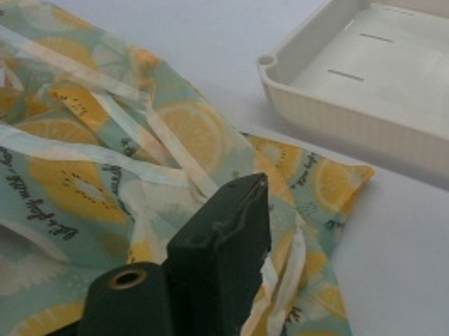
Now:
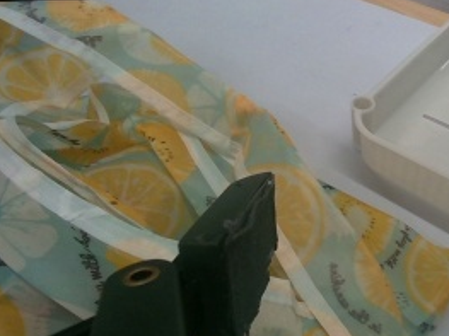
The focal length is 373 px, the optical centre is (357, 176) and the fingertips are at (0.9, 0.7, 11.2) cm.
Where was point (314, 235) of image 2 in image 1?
[218, 153]
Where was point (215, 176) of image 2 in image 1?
[129, 123]
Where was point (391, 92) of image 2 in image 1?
[295, 51]
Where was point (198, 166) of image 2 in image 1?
[112, 116]
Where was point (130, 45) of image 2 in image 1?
[33, 17]
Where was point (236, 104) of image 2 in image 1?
[138, 58]
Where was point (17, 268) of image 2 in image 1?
out of view
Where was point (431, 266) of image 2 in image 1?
[333, 178]
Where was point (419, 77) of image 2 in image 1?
[320, 38]
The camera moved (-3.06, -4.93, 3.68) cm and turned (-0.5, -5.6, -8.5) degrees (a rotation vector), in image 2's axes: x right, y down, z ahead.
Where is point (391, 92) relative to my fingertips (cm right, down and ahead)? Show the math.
Match in image 1: (295, 51)
Lens distortion: small
Without the rotation = (295, 51) rotated by (0.5, 5.6, 8.5) degrees = (351, 43)
Disparity in y = 43 - 92 = -49 px
Pixels from centre = 43 - 176 = -133 px
Depth = (focal length * move down - pixels from centre * move ahead) / disparity = (373 * (-4.93) - (-133) * 3.68) / (-49) = (-1838.89 - (-489.44)) / (-49) = -1349.45 / (-49) = 27.5 cm
Right of the camera = (x - centre x) * depth / focal length = (391 - 357) * 27.5 / 373 = 2.5 cm
Down from the camera = (y - centre y) * depth / focal length = (92 - 176) * 27.5 / 373 = -6.2 cm
Offset = (right, down, depth) - fingertips = (2.5, -6.2, 27.5) - (0.9, 0.7, 11.2) = (1.6, -6.9, 16.3) cm
Between the fingers? no
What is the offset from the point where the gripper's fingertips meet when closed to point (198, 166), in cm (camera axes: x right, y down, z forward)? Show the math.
Match in image 1: (112, 116)
Lens distortion: small
Without the rotation = (112, 116) rotated by (0.5, 5.6, 8.5) degrees = (172, 85)
Disparity in y = 85 - 166 = -81 px
Pixels from centre = 85 - 176 = -91 px
Depth = (focal length * move down - pixels from centre * move ahead) / disparity = (373 * (-4.93) - (-91) * 3.68) / (-81) = (-1838.89 - (-334.88)) / (-81) = -1504.01 / (-81) = 18.6 cm
Right of the camera = (x - centre x) * depth / focal length = (198 - 357) * 18.6 / 373 = -7.9 cm
Down from the camera = (y - centre y) * depth / focal length = (166 - 176) * 18.6 / 373 = -0.5 cm
Offset = (right, down, depth) - fingertips = (-7.9, -0.5, 18.6) - (0.9, 0.7, 11.2) = (-8.8, -1.2, 7.4) cm
Between the fingers? no
